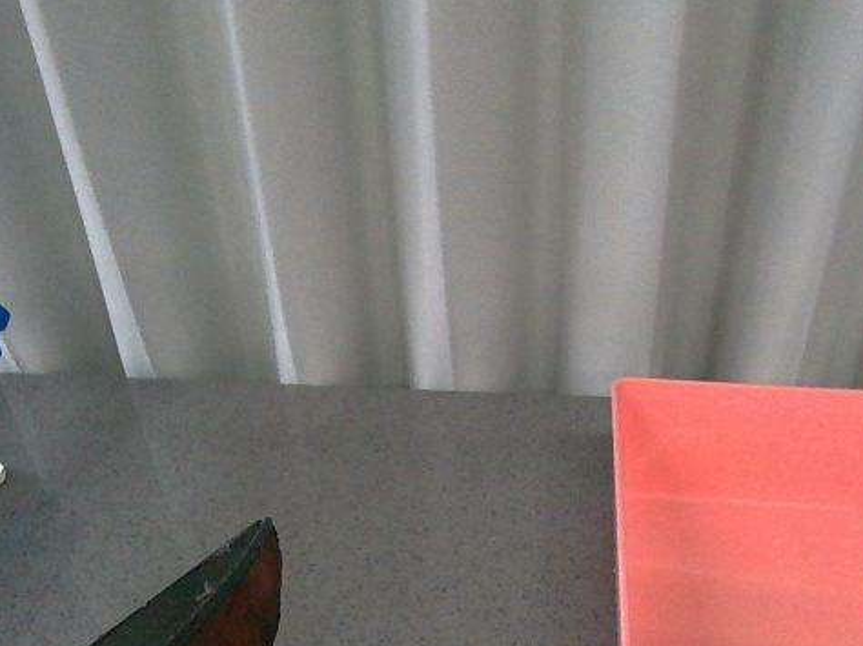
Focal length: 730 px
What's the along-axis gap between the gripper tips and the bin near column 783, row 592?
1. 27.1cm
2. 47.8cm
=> 1
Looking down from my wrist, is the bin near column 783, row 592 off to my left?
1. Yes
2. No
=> 2
